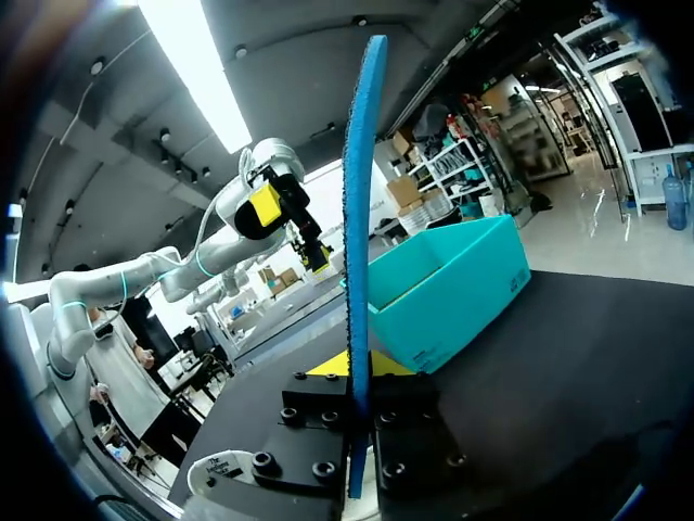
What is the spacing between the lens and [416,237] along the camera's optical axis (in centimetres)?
67.2

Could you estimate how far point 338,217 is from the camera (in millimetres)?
4737

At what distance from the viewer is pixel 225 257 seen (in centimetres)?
48.3

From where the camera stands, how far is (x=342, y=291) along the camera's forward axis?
1.230 metres

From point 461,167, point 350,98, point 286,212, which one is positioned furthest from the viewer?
point 350,98

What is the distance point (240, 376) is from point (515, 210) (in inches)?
127.39

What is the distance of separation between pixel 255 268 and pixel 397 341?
4.483 m

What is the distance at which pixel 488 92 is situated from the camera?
10.681 ft

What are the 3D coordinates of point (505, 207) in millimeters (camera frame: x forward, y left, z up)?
(2525, -1907, 791)

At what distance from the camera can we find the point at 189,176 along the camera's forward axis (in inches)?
104.07

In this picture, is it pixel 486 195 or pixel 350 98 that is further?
pixel 350 98

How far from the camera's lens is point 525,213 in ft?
8.040

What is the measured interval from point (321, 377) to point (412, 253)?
622 millimetres

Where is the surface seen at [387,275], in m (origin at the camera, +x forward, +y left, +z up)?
(0.665, -0.074, -0.022)

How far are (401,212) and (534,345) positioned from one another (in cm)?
253.8

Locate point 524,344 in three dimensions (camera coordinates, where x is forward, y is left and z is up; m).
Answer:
(0.247, -0.227, -0.108)

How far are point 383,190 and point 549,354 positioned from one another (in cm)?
501.4

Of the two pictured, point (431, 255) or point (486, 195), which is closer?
point (431, 255)

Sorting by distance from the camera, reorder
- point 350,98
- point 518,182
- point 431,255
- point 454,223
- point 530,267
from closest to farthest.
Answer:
point 431,255, point 454,223, point 530,267, point 518,182, point 350,98

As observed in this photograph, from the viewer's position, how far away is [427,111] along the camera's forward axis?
2.517 metres

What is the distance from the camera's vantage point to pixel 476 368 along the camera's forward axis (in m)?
0.270

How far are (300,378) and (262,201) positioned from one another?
0.560 ft
